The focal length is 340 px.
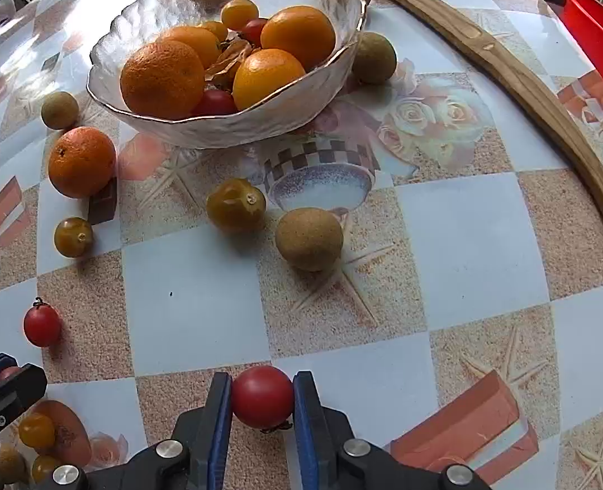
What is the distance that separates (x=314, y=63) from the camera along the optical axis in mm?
146

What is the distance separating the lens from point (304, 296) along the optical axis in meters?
0.14

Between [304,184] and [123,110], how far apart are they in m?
0.09

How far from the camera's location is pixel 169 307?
14.3 cm

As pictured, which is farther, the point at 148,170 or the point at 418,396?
the point at 148,170

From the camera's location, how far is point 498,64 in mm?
149

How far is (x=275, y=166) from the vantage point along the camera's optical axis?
0.15 meters

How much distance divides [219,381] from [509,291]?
125 millimetres

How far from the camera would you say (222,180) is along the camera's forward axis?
0.16 meters

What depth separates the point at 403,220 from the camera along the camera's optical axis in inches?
5.65

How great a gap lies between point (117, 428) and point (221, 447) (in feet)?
0.32

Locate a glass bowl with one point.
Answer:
[314, 89]

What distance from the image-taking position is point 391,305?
13.5cm

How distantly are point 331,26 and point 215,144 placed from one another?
0.266 feet

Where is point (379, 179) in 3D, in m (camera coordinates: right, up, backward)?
(0.035, 0.030, -0.149)

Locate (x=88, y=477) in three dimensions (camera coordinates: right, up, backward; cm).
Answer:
(-4.8, -5.2, -5.3)

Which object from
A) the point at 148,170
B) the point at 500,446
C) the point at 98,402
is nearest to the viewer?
the point at 500,446
